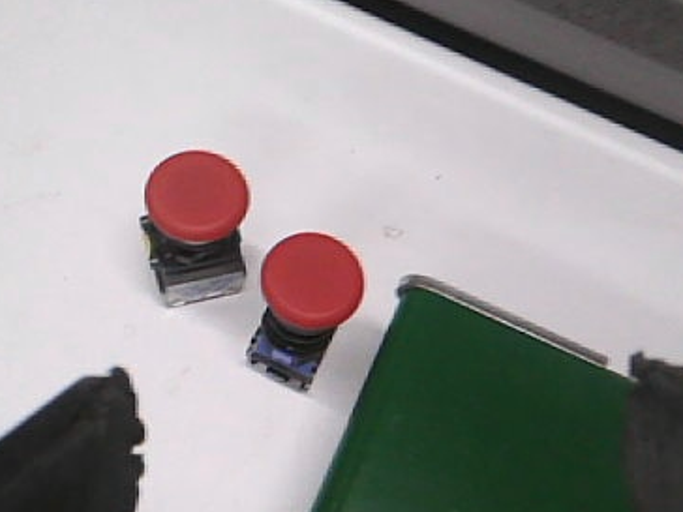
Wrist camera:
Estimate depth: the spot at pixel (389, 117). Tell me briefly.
454 millimetres or so.
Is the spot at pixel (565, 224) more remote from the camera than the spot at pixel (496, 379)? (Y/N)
Y
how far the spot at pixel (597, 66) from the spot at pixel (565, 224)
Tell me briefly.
They're about 85 millimetres apart.
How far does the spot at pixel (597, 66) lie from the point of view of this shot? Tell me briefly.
Roughly 458 millimetres.
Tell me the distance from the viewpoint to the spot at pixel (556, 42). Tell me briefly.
The camera is 453 millimetres from the spot at pixel (556, 42).
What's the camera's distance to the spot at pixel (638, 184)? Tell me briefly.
Looks like 459 millimetres.
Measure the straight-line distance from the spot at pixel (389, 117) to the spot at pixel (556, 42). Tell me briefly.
It comes to 92 millimetres.
